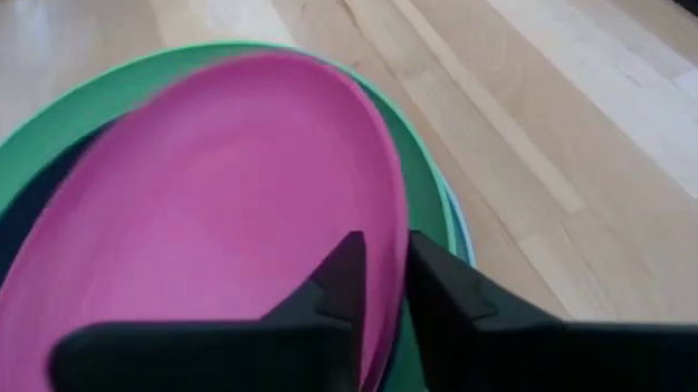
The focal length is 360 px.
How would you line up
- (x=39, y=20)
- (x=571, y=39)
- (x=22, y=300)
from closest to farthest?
(x=22, y=300) < (x=571, y=39) < (x=39, y=20)

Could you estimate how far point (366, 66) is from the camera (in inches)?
10.11

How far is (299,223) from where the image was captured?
0.140m

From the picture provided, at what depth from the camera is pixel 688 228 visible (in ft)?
0.608

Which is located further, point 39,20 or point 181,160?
point 39,20

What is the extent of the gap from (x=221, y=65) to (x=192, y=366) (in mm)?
161

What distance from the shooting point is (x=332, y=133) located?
14.3 centimetres

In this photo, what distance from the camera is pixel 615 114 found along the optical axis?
0.217 metres

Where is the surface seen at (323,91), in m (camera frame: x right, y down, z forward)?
(-0.010, -0.042, 0.146)

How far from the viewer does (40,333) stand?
0.148 meters

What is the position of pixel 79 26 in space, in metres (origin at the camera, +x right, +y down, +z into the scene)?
(-0.246, -0.155, 0.325)

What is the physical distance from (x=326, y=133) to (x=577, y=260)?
0.474 feet

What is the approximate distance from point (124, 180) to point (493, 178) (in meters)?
0.195

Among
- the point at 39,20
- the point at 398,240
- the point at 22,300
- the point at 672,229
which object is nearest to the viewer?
the point at 398,240

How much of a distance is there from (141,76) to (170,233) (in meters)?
0.106

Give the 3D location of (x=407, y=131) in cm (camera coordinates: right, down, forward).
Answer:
(2.7, -3.0, 16.7)

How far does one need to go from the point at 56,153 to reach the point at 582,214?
0.292 m

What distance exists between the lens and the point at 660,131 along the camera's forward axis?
0.687 feet

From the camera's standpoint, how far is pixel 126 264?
0.161 metres

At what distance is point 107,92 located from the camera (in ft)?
0.679

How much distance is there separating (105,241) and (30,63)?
0.856 ft

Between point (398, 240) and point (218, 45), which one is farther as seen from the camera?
point (218, 45)
